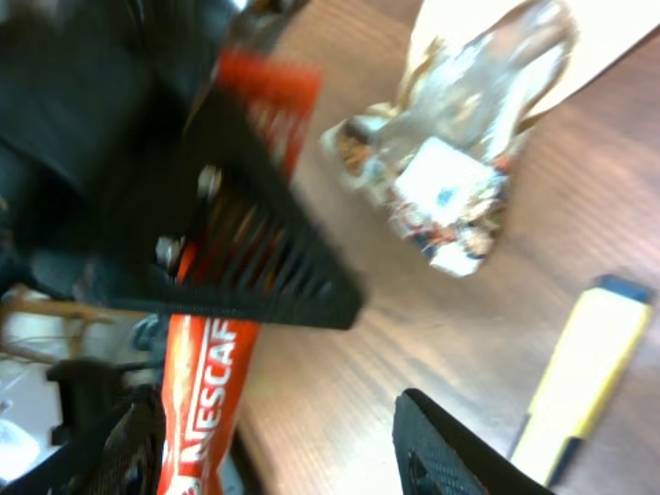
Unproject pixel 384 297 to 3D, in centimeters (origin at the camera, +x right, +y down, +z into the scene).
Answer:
(3.9, 3.7, 33.7)

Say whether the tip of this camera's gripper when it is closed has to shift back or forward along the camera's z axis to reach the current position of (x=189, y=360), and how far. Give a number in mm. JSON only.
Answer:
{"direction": "forward", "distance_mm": 46}

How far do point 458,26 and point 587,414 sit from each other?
237 mm

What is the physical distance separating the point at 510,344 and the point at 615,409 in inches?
2.25

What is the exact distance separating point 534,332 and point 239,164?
8.61 inches

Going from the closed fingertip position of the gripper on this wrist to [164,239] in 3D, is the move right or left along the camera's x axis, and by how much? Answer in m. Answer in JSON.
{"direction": "left", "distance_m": 0.030}

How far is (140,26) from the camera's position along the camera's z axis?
85mm

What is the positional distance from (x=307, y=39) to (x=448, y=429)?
0.433 m

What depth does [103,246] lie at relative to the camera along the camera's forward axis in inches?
3.83

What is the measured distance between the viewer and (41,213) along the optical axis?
8.4 centimetres

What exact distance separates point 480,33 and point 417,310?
182 millimetres

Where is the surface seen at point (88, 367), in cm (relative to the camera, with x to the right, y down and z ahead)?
(-19.1, 9.5, 33.3)

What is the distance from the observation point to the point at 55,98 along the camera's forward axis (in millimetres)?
76

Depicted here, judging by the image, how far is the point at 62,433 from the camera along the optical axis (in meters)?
0.295

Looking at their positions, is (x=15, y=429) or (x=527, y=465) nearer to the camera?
(x=527, y=465)

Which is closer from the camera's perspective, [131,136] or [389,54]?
[131,136]

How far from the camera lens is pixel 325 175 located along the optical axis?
15.50 inches

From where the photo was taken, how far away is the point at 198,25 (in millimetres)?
91

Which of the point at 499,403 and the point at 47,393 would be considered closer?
the point at 499,403

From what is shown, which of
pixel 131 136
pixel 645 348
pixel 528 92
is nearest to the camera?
pixel 131 136

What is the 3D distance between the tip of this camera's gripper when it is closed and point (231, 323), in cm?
4.9

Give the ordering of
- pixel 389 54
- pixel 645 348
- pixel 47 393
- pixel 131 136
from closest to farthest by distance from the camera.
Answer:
1. pixel 131 136
2. pixel 645 348
3. pixel 47 393
4. pixel 389 54

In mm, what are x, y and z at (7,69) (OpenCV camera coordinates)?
(-59, -33, 75)

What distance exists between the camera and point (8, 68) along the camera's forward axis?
0.248 ft

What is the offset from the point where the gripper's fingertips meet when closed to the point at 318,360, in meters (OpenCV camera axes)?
(0.000, 0.059, 0.275)

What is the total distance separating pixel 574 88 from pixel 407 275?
0.151 metres

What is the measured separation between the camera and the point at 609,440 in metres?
0.239
